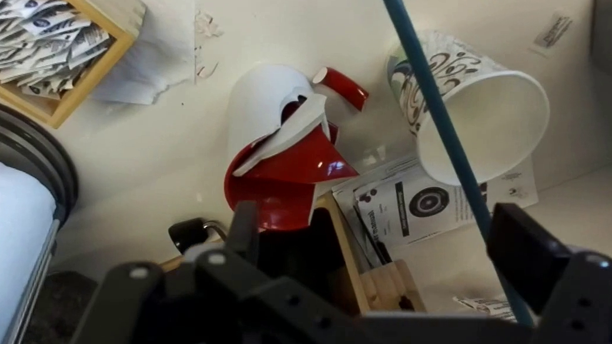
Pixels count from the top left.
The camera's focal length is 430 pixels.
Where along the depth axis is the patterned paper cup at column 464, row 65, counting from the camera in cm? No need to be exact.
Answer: about 28 cm
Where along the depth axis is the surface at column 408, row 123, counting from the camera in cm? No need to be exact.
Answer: about 31 cm
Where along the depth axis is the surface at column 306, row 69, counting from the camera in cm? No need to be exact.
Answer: about 36 cm
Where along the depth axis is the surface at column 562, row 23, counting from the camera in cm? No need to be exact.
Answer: about 37 cm
